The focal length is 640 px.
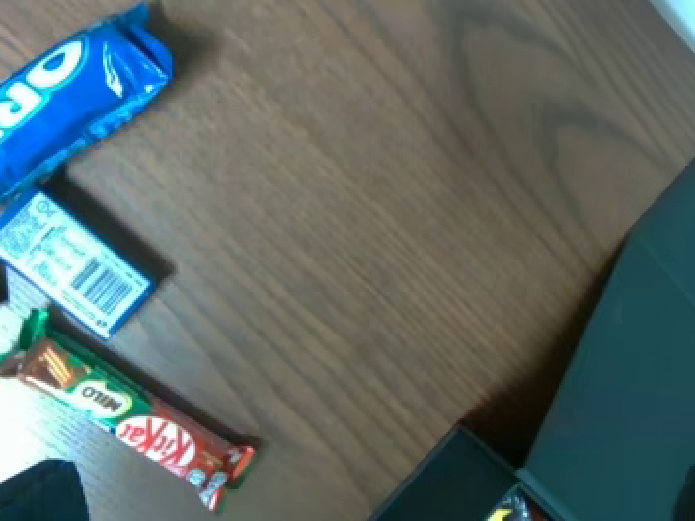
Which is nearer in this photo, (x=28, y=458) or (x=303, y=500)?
(x=28, y=458)

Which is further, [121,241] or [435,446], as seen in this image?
[435,446]

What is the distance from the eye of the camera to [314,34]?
14.09 inches

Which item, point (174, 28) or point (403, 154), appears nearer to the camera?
point (174, 28)

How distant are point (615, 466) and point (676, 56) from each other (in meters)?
0.260

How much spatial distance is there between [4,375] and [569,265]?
0.323 m

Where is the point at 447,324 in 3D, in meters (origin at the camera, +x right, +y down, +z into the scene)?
(0.060, 0.039, 0.384)

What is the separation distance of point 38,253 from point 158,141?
83 mm

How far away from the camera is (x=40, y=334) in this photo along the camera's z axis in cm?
32.7

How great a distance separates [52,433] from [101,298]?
8.3 cm

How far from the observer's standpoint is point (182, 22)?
13.54 inches

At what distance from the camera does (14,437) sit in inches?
13.44

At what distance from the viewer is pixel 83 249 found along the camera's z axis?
1.051 feet

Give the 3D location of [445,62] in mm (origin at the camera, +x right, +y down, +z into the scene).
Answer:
(57, -116, 373)

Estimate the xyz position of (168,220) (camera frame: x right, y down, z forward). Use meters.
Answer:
(-0.095, -0.022, 0.349)

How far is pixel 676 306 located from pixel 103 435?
0.353 m

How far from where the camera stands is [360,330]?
14.72 inches

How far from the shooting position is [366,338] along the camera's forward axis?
375 mm

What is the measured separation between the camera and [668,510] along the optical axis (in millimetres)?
352

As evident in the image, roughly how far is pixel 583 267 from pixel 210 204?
23.1 cm

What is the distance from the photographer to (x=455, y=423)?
38.9 centimetres
